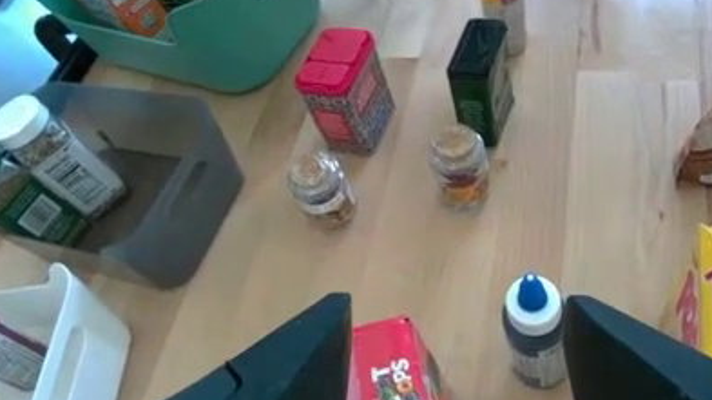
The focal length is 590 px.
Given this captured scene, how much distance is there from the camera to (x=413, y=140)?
1.618 ft

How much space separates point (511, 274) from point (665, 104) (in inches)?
7.46

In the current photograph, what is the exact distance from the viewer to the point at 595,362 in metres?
0.087

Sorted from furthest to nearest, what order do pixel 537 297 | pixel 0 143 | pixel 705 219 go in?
pixel 0 143 > pixel 705 219 > pixel 537 297

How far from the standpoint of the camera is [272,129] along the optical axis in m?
0.547

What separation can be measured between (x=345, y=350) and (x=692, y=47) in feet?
1.599

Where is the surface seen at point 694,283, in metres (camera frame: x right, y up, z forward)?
(0.159, -0.039, 0.261)

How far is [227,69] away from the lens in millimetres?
552

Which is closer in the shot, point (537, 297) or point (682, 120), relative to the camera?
point (537, 297)

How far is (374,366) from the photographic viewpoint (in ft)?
0.844

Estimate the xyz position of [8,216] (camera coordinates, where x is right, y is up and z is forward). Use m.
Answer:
(-0.270, -0.013, 0.476)

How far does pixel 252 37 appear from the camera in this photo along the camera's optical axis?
536 millimetres

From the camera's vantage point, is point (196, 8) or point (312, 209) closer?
point (312, 209)

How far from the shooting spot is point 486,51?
410 mm

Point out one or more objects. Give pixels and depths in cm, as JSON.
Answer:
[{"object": "blue-capped bottle", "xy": [531, 330], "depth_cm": 28.3}]

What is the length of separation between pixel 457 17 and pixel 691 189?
27.6cm

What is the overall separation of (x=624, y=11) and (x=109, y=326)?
49.7 centimetres

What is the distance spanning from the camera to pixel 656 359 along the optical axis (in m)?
0.073
